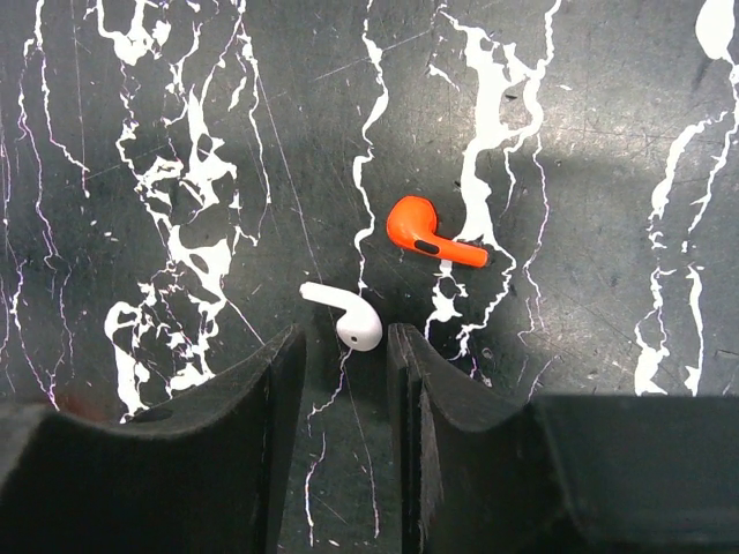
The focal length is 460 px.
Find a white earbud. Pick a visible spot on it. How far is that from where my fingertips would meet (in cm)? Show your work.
Where the fingertips would meet: at (345, 332), depth ≈ 14.9 cm
White earbud: at (360, 326), depth ≈ 15.5 cm
Forward = object depth - fingertip depth = 15.5 - 14.9 = 0.6 cm
Right of the fingertips ≈ 0.5 cm
Down from the fingertips ≈ -0.2 cm
Total distance = sqrt(forward^2 + right^2 + down^2) = sqrt(0.6^2 + 0.5^2 + (-0.2)^2) = 0.8 cm
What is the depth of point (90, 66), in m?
0.168
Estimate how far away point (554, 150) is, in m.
0.133
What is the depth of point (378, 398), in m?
0.166
